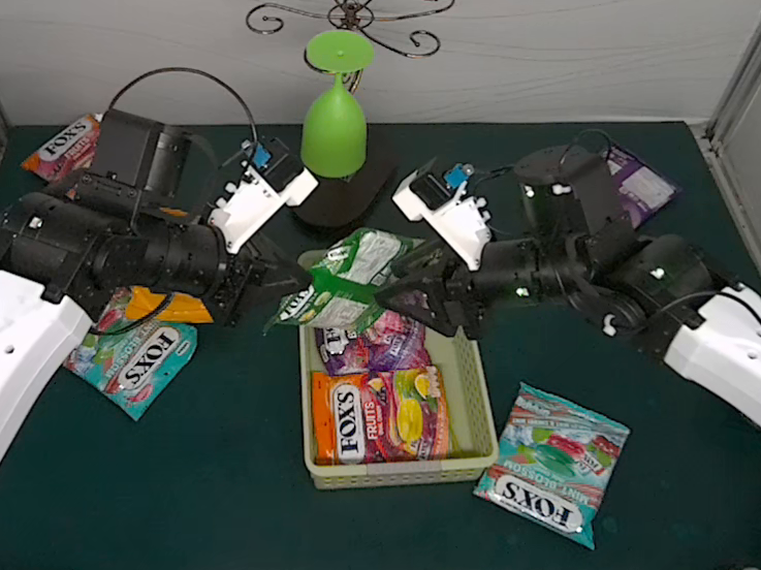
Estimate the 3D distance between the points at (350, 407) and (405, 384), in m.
0.074
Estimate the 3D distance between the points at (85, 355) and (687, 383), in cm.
71.1
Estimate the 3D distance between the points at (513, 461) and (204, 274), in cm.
48.7
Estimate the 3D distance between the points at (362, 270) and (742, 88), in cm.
81.7
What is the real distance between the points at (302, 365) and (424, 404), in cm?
15.7
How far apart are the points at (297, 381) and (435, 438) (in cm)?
17.5
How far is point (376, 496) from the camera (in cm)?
85.9
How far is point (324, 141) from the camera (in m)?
0.944
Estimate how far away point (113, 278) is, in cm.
48.7
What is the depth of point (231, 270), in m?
0.602
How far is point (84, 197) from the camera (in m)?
0.540
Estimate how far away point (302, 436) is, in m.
0.826
